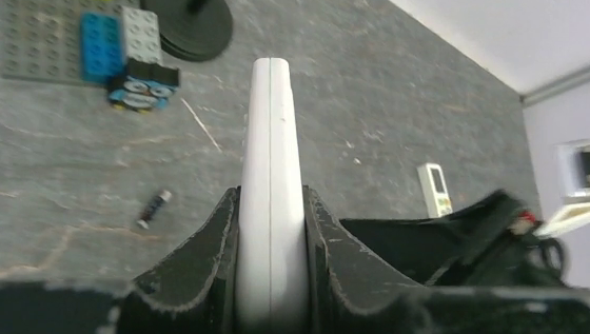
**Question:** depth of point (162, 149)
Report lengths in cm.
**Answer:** 44.7 cm

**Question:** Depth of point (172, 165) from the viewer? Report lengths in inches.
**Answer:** 17.6 in

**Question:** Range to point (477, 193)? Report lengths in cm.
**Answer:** 78.2 cm

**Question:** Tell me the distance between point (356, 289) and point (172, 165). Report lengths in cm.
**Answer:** 39.5 cm

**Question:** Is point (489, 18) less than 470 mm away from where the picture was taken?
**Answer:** no

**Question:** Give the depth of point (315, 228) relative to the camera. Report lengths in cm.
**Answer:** 10.9 cm

